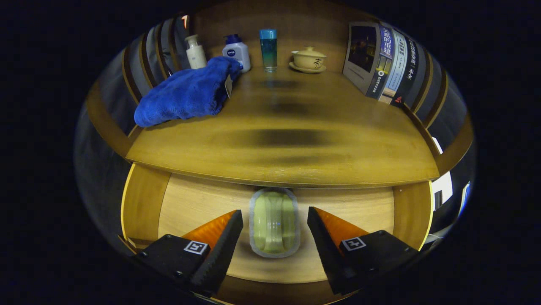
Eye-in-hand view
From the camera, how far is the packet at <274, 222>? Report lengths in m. ~0.191 m
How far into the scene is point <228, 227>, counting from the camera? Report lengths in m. ~0.102 m
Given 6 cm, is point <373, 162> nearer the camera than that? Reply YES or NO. NO
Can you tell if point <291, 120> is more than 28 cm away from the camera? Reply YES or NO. NO
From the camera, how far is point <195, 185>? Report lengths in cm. ~24.7 cm
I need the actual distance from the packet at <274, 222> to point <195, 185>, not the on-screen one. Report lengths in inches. ~7.0 in
